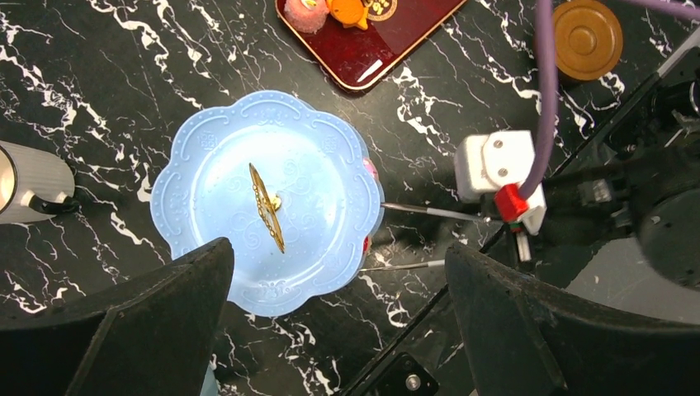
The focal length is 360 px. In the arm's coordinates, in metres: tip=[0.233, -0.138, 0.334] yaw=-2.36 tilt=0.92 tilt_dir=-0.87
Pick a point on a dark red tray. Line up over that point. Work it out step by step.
Dark red tray: pixel (358, 54)
Where the gripper would land: (323, 231)
Offset right in the picture ≈ 0.056 m
Offset up in the picture ≈ 0.226 m
Picture right, in the arm's axes = (cos(yaw), sin(yaw)) = (cos(-2.36), sin(-2.36)) = (-0.710, -0.704)
Picture up, in the arm's axes = (-sin(yaw), cos(yaw)) = (0.704, -0.710)
Move = offset right · picture right + offset up · picture up = 0.056 · (-0.710, -0.704) + 0.226 · (0.704, -0.710) = (0.119, -0.200) m
Target = tip + move = (0.233, -0.138) + (0.119, -0.200) = (0.352, -0.338) m
Length of the move = √(0.119² + (-0.200)²) = 0.233 m
Already lined up (within 0.02 m)? 0.233 ≥ 0.02, so no
